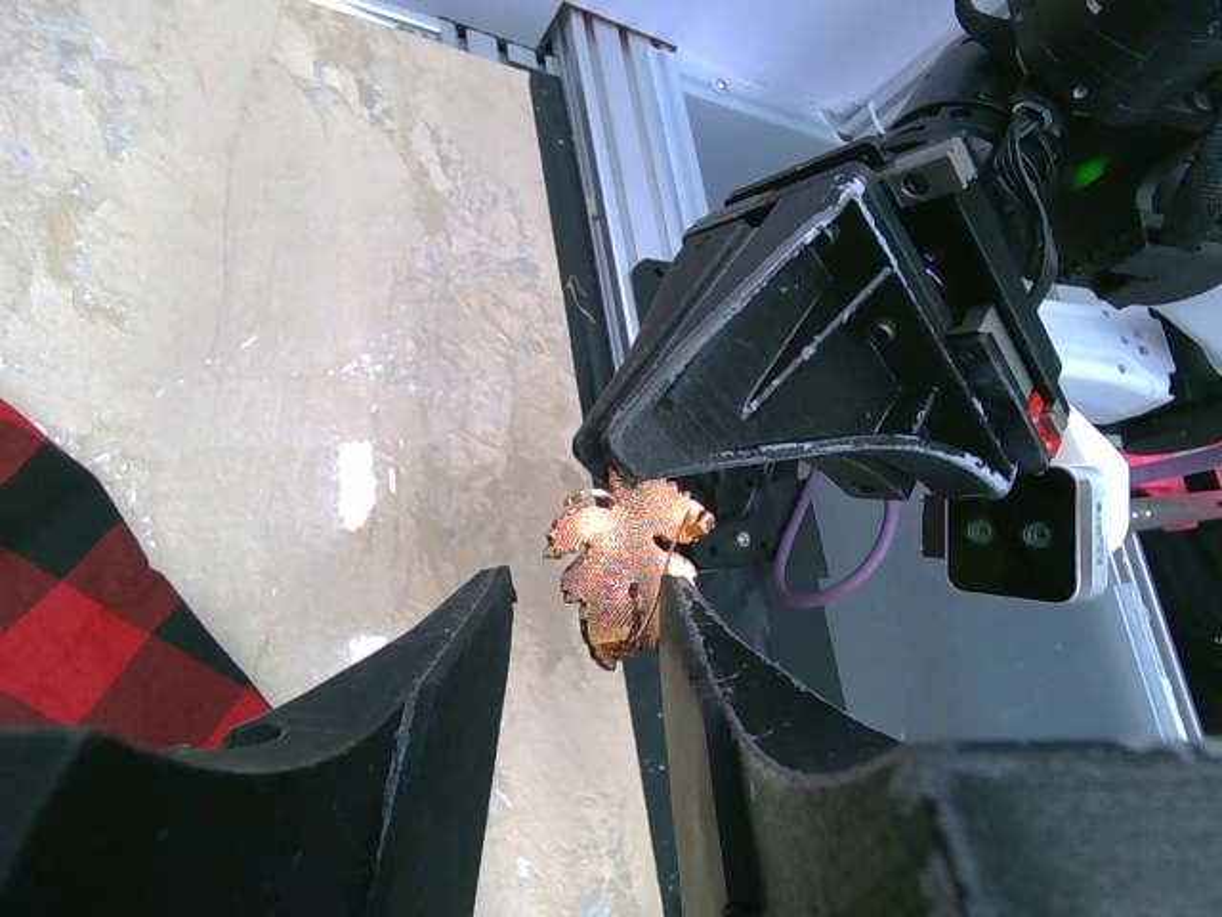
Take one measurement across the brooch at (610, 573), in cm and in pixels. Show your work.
Actual size: about 3.5 cm
Edge pixels: (581, 624), (665, 480)
Size in the image = sqrt((665 - 581)^2 + (624 - 480)^2) = 167 px
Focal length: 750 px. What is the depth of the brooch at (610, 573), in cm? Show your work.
Distance from the camera = focal length * actual size / size in the image = 750 * 3.5 / 167 = 15.7 cm
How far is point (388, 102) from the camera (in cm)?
42.0
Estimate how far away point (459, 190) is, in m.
0.429
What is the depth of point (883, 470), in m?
0.215
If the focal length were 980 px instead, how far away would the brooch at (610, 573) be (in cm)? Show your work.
Distance from the camera = focal length * actual size / size in the image = 980 * 3.5 / 167 = 20.5 cm
